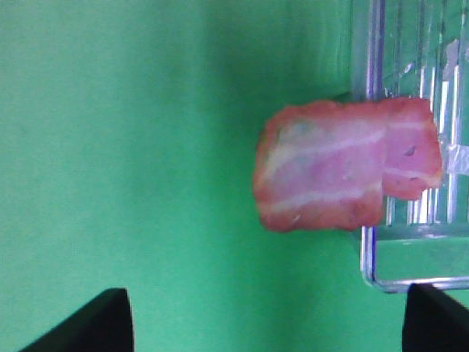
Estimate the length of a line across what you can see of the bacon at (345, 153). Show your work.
Physical span ≈ 4.4 cm
Opposite edges: (344, 104), (348, 228)
Span in pixels = √((348 − 344)² + (228 − 104)²) = 124 px
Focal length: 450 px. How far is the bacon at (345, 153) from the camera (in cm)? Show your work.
Depth = focal length × physical span ÷ span in pixels = 450 × 4.4 ÷ 124 = 16.0 cm
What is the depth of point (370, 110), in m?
0.158
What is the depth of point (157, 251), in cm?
22.0
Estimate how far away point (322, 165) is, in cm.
15.3
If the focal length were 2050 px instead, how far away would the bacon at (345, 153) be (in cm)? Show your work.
Depth = focal length × physical span ÷ span in pixels = 2050 × 4.4 ÷ 124 = 72.7 cm
